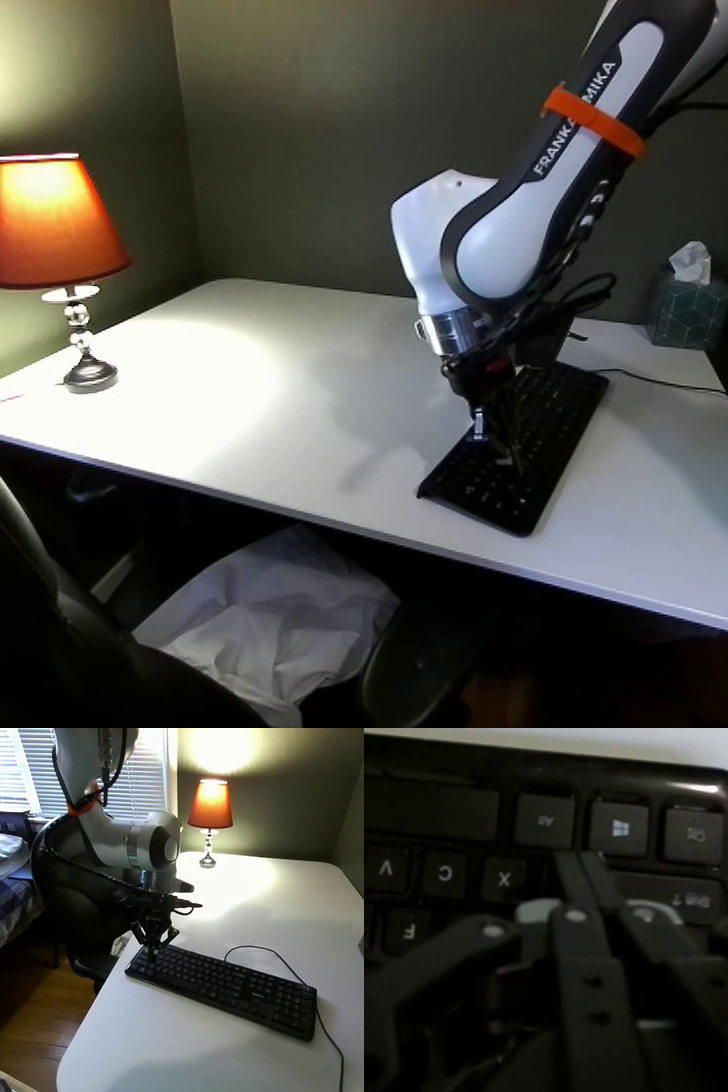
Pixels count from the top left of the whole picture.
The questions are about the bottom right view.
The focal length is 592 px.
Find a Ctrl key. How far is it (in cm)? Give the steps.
Position in the image: (692, 834)
Edges: (663, 834), (723, 839)
Size in pixels = sqrt((723 - 663)^2 + (839 - 834)^2) = 60 px
Physical size ≈ 1.9 cm
Depth = focal length * physical size / size in pixels = 592 * 1.9 / 60 = 18.7 cm
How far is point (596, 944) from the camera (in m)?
0.116
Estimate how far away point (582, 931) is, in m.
0.122
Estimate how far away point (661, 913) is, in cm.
12.9
